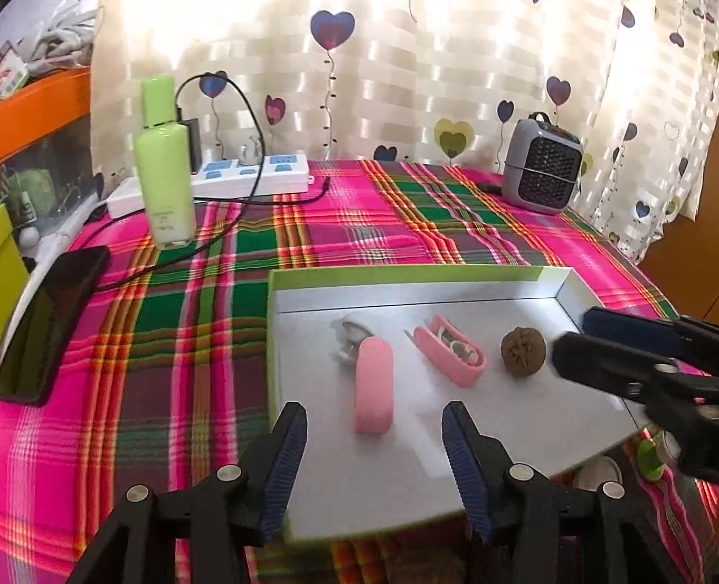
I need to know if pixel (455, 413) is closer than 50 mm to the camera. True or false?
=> false
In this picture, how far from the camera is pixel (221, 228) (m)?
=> The depth is 0.291 m.
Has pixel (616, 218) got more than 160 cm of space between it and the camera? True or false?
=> false
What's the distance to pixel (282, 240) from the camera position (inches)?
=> About 10.8 in.
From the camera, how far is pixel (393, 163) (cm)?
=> It's roughly 47.8 cm from the lens.
